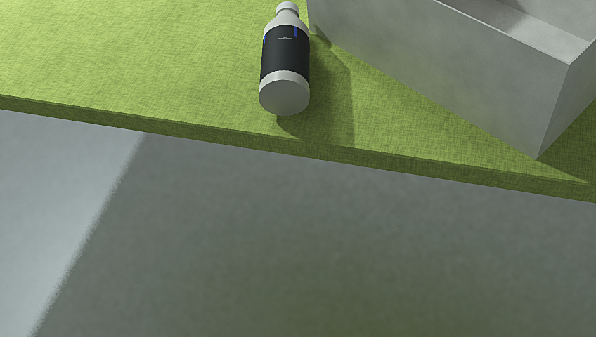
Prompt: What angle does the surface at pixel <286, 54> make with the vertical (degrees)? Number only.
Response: 81

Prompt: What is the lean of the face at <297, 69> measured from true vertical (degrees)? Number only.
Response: 53

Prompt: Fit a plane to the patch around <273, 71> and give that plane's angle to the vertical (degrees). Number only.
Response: 69

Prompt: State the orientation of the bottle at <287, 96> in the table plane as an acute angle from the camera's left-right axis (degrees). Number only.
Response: 89

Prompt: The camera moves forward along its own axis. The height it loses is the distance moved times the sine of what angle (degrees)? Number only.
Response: 51

